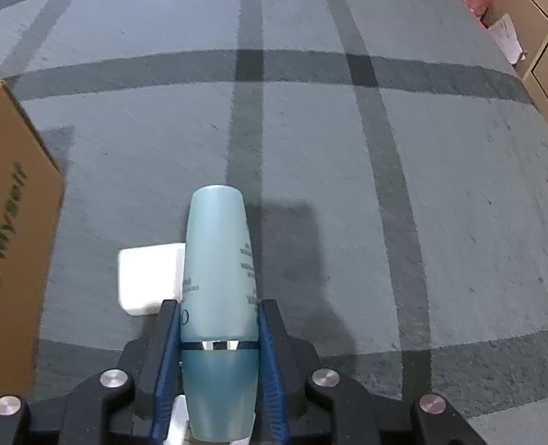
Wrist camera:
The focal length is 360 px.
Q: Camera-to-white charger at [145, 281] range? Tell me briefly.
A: Looks like 211 mm.
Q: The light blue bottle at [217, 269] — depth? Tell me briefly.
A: That's 112 mm.
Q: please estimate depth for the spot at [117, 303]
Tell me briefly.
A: Somewhere near 220 mm.
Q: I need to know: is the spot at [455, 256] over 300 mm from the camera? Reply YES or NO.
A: NO.
